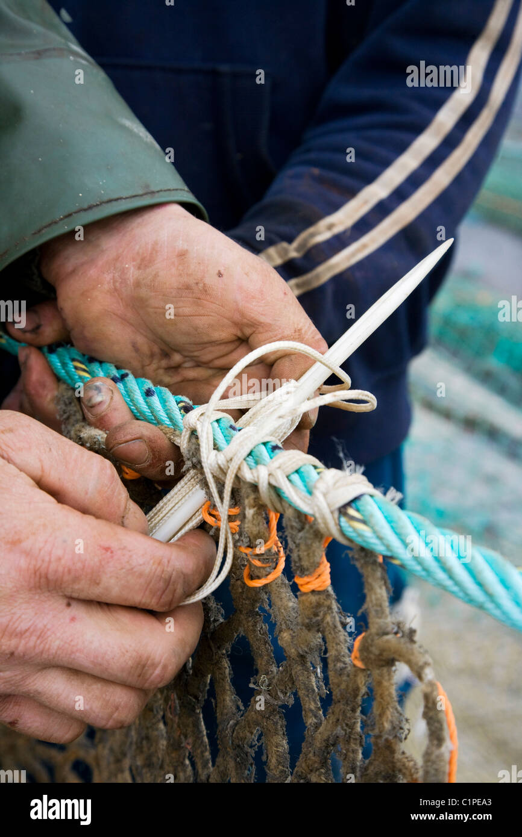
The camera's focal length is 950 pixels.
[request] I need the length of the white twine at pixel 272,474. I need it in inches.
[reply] 4
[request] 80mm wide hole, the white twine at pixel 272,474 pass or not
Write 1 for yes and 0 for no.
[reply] 1
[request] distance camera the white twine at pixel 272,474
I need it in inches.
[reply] 11
